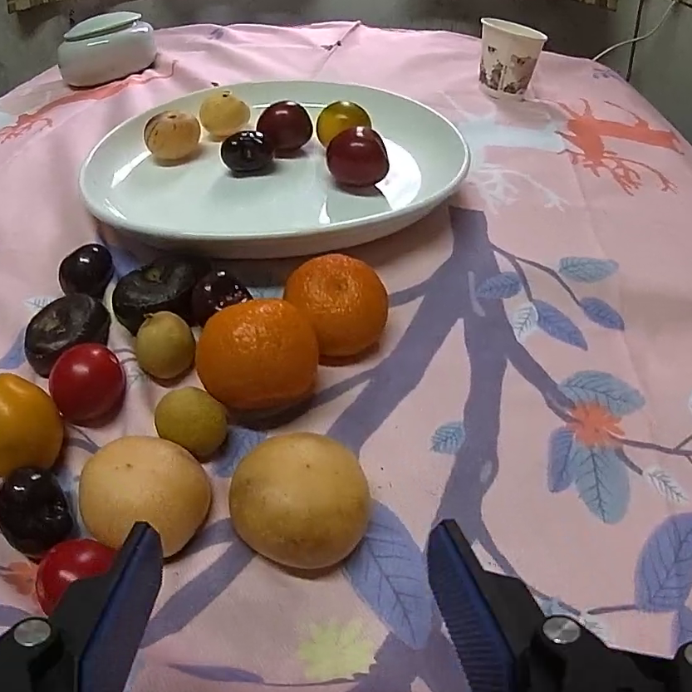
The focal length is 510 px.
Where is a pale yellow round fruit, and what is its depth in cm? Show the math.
Location: (297, 501)
Edges: (229, 492), (369, 509)
Apparent span = √((369 − 229)² + (509 − 492)²) = 141 px
Actual span ≈ 4.4 cm
Distance from the camera = focal length × actual span ÷ apparent span = 510 × 4.4 ÷ 141 = 15.9 cm
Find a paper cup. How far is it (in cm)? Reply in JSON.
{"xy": [510, 46], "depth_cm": 39.2}
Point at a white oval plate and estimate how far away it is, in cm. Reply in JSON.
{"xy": [191, 204], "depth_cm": 30.1}
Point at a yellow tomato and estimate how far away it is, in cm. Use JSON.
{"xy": [16, 422], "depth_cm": 16.6}
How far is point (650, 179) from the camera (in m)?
0.319
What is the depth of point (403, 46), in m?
0.555
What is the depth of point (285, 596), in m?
0.156
